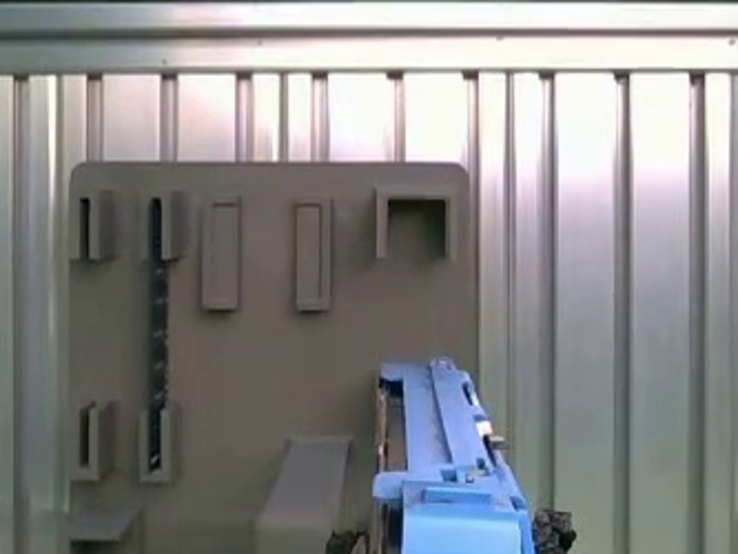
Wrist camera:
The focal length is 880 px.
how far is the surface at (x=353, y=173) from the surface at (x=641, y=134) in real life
around 6.0 inches
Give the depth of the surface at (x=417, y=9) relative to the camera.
around 17.7 inches
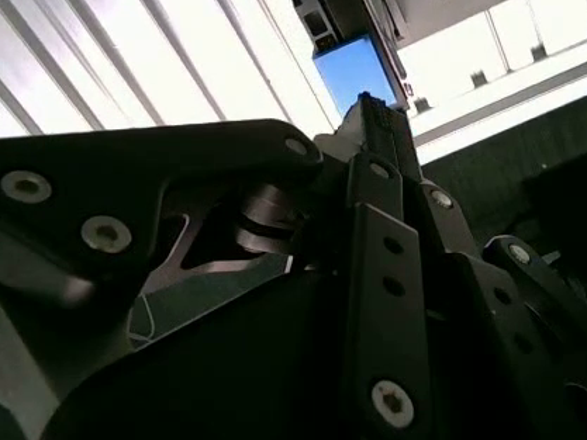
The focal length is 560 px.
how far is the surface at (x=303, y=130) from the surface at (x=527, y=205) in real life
around 43.1 inches
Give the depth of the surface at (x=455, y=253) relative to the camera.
around 4.0 inches
